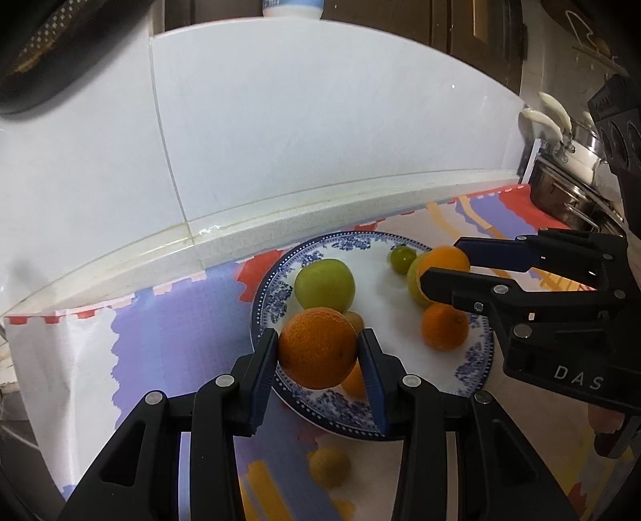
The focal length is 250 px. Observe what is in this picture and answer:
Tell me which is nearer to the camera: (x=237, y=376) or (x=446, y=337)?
(x=237, y=376)

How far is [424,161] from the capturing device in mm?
300

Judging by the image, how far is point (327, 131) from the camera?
0.219 m

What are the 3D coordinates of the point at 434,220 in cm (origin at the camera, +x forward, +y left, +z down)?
(31.8, -16.6, -7.4)

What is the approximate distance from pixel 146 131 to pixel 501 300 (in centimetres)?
25.5

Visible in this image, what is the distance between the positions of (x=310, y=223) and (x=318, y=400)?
0.184 meters

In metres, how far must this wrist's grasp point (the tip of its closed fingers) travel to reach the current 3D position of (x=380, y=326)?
0.092

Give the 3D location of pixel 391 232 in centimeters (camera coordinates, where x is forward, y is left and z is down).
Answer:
(29.1, -9.1, -4.9)

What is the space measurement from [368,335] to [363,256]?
6.39 inches

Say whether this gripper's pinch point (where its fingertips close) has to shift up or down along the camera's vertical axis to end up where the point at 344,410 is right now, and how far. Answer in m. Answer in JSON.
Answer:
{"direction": "down", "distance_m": 0.057}

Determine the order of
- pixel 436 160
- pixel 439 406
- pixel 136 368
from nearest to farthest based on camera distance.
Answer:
pixel 439 406 < pixel 136 368 < pixel 436 160

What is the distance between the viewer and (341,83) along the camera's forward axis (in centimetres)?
18.7

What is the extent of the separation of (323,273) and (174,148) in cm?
16.6

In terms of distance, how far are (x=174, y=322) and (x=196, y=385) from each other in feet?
0.224

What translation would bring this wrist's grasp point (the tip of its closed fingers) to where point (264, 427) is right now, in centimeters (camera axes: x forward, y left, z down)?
(1.3, 3.7, 7.3)

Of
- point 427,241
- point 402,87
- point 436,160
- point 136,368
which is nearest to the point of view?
point 136,368

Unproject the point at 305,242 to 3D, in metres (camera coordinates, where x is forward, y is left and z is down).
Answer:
(0.264, 0.013, -0.032)

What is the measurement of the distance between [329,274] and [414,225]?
182 millimetres

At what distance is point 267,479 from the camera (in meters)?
0.116

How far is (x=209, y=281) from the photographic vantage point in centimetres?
23.1

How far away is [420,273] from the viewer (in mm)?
175

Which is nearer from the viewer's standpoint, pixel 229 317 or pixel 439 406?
pixel 439 406

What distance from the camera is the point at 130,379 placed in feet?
0.512

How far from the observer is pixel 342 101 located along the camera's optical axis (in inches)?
7.92

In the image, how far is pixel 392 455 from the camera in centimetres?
12.7

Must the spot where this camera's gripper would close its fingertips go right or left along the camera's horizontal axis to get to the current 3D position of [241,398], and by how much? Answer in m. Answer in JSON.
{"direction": "left", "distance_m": 0.024}

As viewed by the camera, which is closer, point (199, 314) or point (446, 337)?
point (446, 337)
